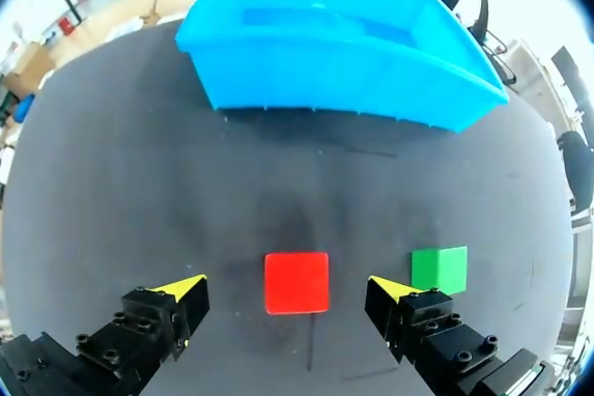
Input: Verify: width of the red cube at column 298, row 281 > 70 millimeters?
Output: No.
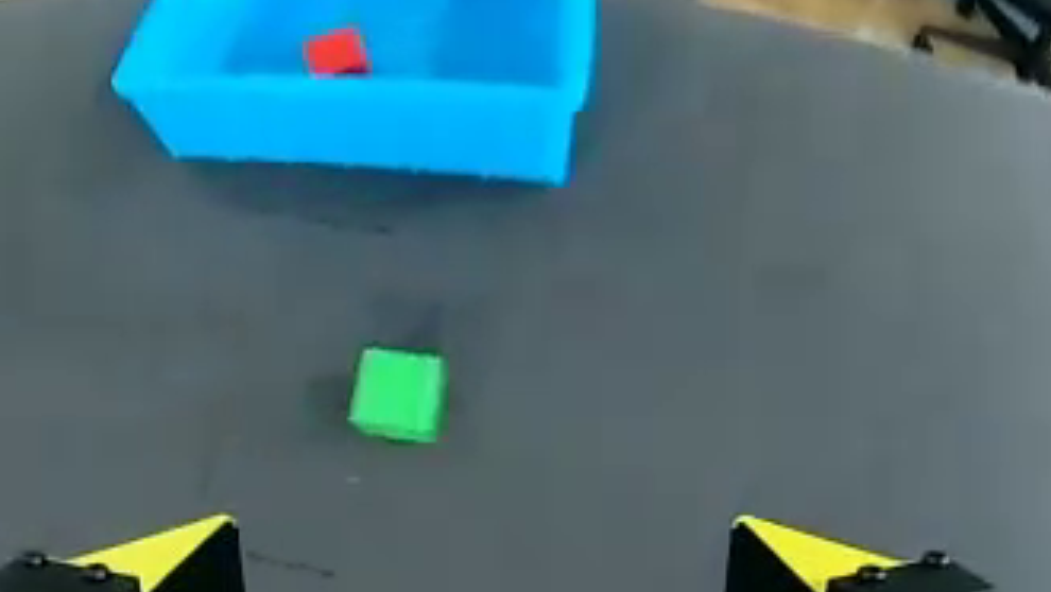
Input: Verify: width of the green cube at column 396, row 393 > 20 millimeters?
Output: Yes.
